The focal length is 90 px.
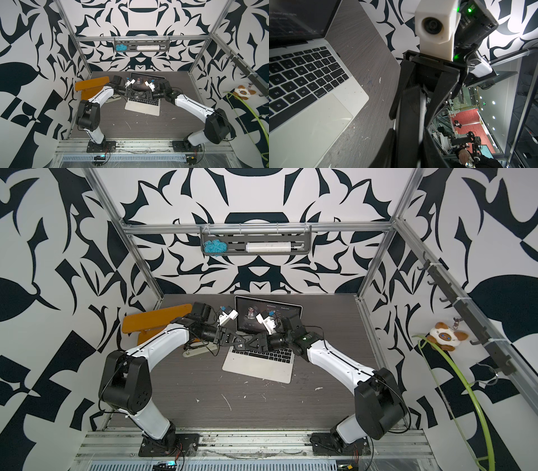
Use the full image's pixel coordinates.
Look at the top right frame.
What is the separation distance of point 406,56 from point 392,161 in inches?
5.01

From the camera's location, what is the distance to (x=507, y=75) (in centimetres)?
60.3

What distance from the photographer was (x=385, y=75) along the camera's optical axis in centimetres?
49.8

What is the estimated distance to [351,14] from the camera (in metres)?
0.415

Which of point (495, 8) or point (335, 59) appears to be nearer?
point (335, 59)

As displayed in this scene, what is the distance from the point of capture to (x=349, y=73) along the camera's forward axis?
1.003ft

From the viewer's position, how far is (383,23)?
2.102 feet

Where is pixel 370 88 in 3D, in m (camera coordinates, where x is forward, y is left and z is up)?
(0.375, 0.143, -0.029)

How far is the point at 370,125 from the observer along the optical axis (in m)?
0.321

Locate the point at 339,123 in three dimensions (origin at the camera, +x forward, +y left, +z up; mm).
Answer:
(236, 168, -101)

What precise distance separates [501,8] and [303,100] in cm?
90.8

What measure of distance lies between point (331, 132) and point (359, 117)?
8.3cm

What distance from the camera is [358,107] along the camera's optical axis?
29.5 centimetres

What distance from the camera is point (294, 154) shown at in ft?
0.530

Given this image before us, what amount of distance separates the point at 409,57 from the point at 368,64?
0.308m

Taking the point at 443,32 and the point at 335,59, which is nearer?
the point at 443,32

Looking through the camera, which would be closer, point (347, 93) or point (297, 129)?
point (297, 129)

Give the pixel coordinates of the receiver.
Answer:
(338,54)
